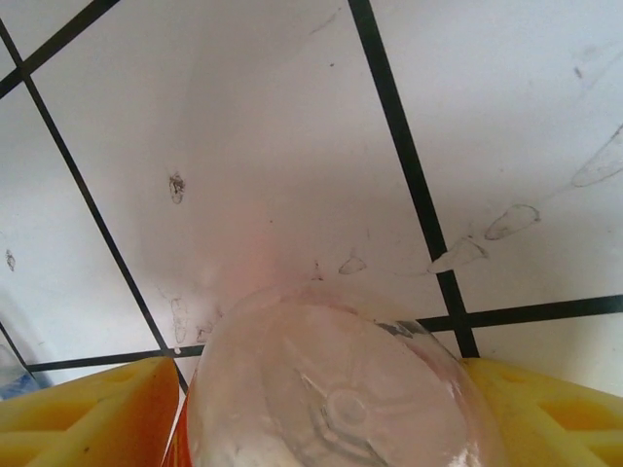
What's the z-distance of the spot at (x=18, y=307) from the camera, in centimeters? roughly 16.6 centimeters
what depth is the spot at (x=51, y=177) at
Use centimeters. roughly 12.7 centimeters
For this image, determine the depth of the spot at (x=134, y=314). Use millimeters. roughly 135 millimeters
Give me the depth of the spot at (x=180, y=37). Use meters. roughly 0.090 meters
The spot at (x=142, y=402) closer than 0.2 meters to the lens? yes
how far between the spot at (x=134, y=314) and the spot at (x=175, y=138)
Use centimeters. roughly 6.9 centimeters
